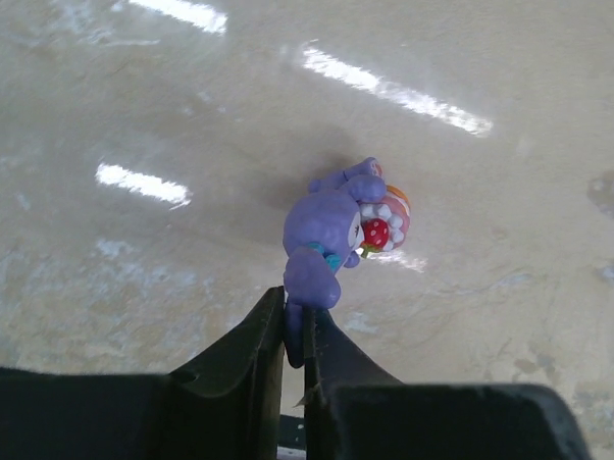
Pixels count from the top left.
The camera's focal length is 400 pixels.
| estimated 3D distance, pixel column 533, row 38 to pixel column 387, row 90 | 7.7 centimeters |
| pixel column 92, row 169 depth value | 18.6 centimeters |
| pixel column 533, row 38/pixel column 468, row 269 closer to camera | pixel column 533, row 38 |
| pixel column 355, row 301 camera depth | 22.2 centimeters |
